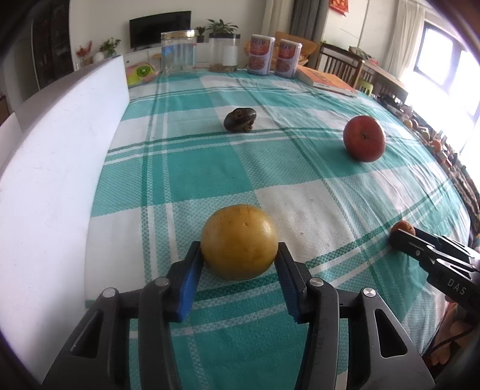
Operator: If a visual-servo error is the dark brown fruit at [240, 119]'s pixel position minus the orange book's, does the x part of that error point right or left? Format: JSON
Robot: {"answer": "left"}
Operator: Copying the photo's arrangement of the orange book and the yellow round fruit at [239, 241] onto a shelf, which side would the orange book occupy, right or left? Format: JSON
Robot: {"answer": "right"}
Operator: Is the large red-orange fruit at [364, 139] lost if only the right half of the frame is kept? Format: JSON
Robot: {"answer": "no"}
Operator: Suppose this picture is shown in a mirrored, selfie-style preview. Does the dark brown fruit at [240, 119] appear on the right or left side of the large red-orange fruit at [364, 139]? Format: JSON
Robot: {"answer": "right"}
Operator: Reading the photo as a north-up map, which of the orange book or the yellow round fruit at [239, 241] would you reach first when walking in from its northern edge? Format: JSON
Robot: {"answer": "the orange book"}
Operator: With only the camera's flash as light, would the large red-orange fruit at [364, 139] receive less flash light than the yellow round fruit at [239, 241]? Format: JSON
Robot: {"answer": "yes"}
